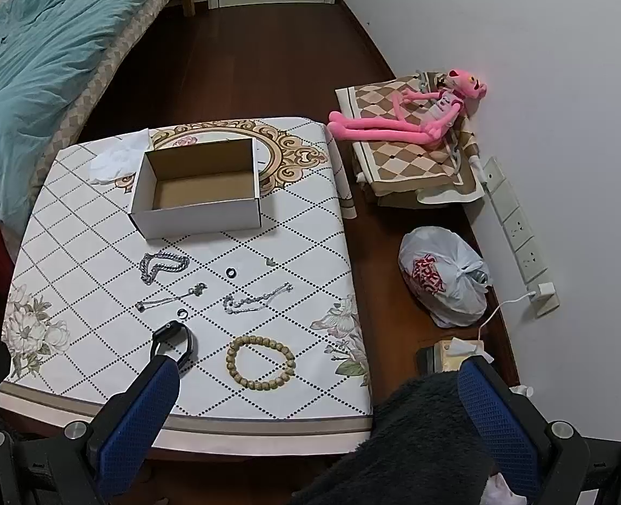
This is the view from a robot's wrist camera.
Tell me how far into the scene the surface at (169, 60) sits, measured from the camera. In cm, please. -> About 150.8 centimetres from the camera.
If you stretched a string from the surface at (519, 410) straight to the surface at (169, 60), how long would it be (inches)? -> Somewhere around 78.9 inches.
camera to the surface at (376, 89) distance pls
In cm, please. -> About 102.1 centimetres.
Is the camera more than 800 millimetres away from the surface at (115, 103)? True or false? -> True.
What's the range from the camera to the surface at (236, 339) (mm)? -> 397 millimetres, roughly.
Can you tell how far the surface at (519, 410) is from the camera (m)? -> I'd say 0.070 metres.
